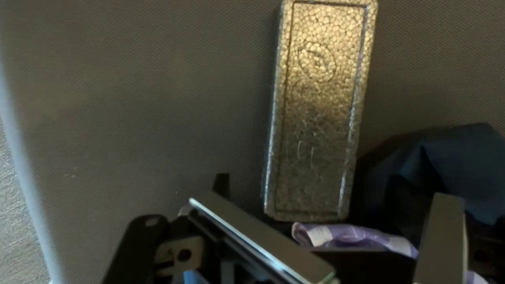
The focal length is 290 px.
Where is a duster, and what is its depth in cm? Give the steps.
Position in the image: (315, 118)
Opposite edges: (272, 105), (361, 113)
Size in the image = √((361 - 272)² + (113 - 105)²) = 89 px
Actual size ≈ 4.7 cm
Distance = focal length × actual size / size in the image = 290 × 4.7 / 89 = 15.3 cm
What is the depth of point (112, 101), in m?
0.178
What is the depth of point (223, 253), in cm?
10.2
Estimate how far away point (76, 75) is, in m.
0.174
